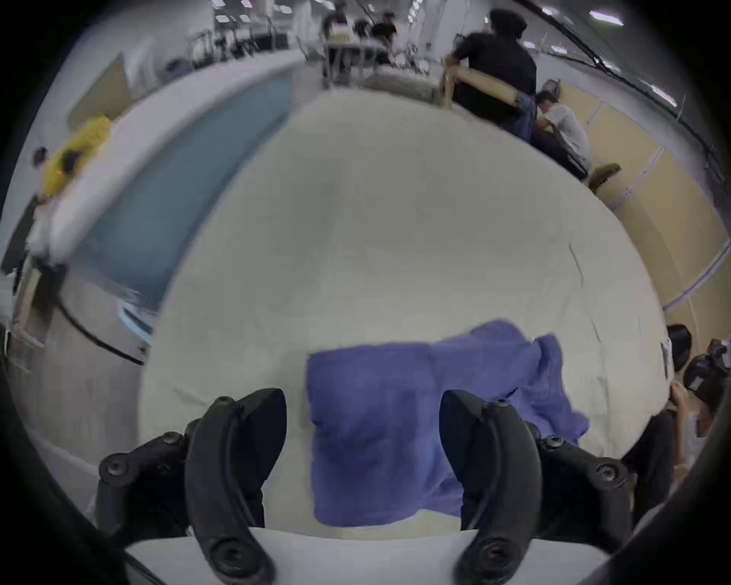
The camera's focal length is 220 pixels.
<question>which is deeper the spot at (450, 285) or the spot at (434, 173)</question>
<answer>The spot at (434, 173), I'd say.</answer>
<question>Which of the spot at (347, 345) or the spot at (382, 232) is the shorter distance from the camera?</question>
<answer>The nearer one is the spot at (347, 345).</answer>
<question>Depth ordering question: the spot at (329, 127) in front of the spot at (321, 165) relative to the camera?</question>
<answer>No</answer>
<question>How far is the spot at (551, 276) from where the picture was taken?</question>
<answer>About 10.8 inches from the camera.</answer>
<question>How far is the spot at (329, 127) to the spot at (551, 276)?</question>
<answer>I get 20.8 inches.</answer>
